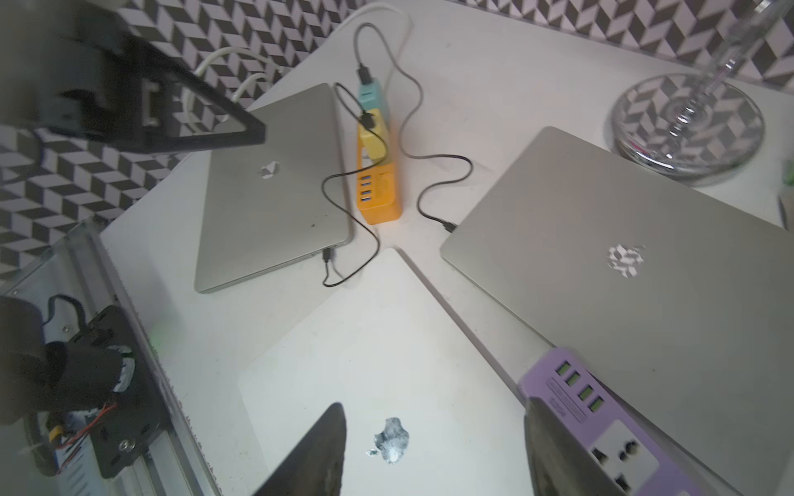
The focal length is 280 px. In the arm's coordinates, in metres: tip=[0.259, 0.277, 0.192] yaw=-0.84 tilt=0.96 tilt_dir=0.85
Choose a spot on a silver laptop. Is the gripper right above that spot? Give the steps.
Silver laptop: at (646, 276)
Spot straight below the gripper: (439, 413)
Gap right in the image ~ 0.194 m
Gap up in the image ~ 0.105 m
Image right, in the arm's axes = (cos(yaw), sin(yaw)) = (cos(-0.84), sin(-0.84)) = (0.667, -0.745)
Image up, in the arm's axes = (-sin(yaw), cos(yaw)) = (0.745, 0.667)
Move = gap right * image right + gap up * image up = 0.194 * (0.667, -0.745) + 0.105 * (0.745, 0.667) = (0.208, -0.074) m
New position = tip + move = (0.259, 0.277) + (0.208, -0.074) = (0.467, 0.203) m
Distance to move = sqrt(0.208**2 + (-0.074)**2) = 0.221 m
Lined up (within 0.02 m)? 0.221 >= 0.02, so no
